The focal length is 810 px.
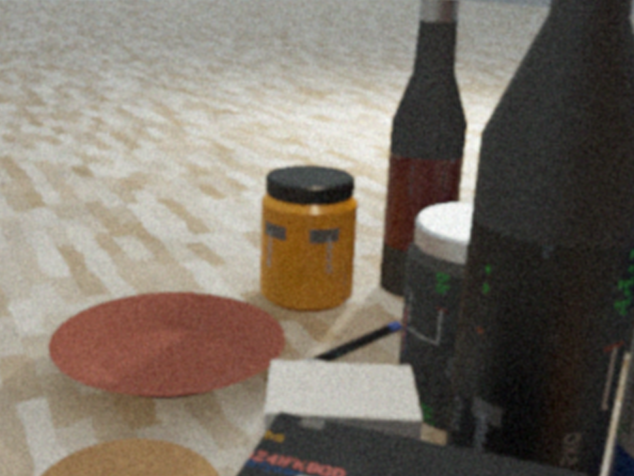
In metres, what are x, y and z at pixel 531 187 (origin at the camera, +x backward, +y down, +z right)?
(-0.331, -0.020, 0.086)

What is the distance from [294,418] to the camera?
0.35 m

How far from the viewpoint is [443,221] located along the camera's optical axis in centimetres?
46.2

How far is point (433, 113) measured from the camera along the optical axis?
612 mm

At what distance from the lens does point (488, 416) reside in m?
0.37

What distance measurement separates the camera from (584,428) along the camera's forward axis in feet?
1.19

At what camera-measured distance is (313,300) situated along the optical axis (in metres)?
0.61

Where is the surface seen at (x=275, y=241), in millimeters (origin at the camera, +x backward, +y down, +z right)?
(-608, 3, -32)

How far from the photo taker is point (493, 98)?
5.355 feet

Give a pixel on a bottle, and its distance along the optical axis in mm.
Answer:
(565, 194), 326 mm

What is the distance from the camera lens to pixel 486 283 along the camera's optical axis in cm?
35.7

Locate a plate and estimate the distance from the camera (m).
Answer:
(166, 343), 0.556 m
